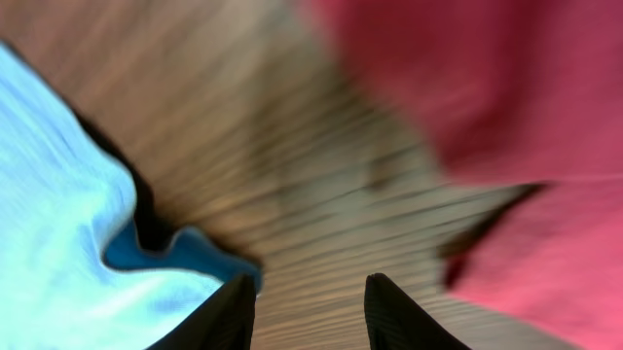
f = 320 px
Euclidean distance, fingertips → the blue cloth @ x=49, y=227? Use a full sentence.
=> From the fingertips, the distance to the blue cloth @ x=49, y=227 comes to 11.9 centimetres.
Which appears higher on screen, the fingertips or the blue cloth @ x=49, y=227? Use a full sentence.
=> In the shot, the blue cloth @ x=49, y=227 appears higher than the fingertips.
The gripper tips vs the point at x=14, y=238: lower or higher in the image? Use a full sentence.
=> The gripper tips are lower in the image.
